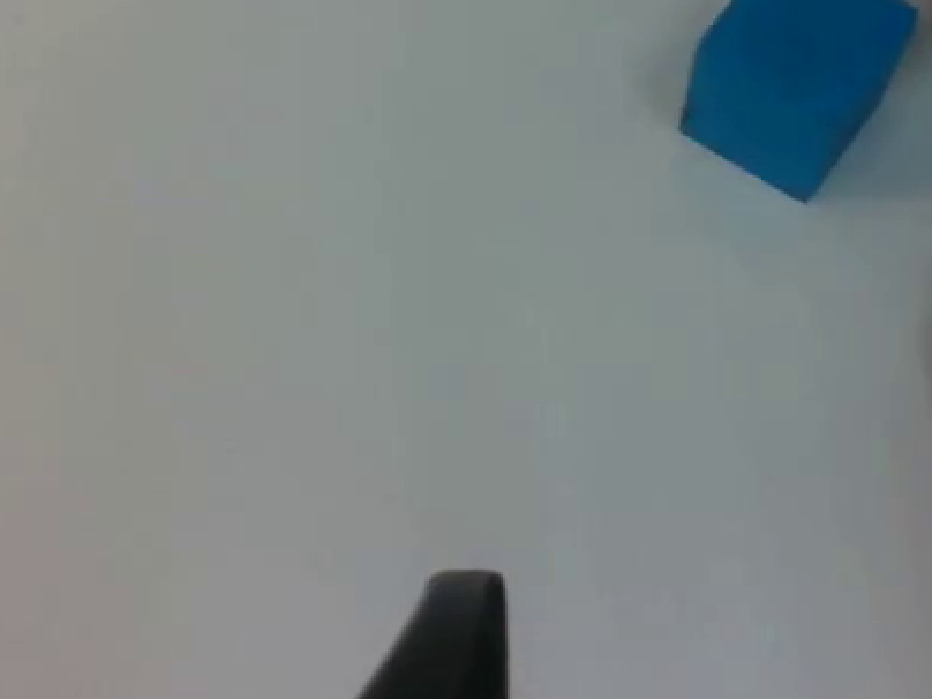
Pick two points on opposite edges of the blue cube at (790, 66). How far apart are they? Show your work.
Actual size ≈ 5.3 cm
Opposite edges: (716, 24), (871, 112)
Size in pixels = sqrt((871 - 716)^2 + (112 - 24)^2) = 178 px
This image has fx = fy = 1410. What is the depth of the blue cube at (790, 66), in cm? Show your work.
Distance from the camera = focal length * actual size / size in pixels = 1410 * 5.3 / 178 = 42.0 cm
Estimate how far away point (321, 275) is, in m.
0.438
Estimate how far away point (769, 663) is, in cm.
38.9
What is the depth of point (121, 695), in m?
0.381
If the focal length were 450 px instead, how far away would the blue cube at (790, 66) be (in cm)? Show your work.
Distance from the camera = focal length * actual size / size in pixels = 450 * 5.3 / 178 = 13.4 cm
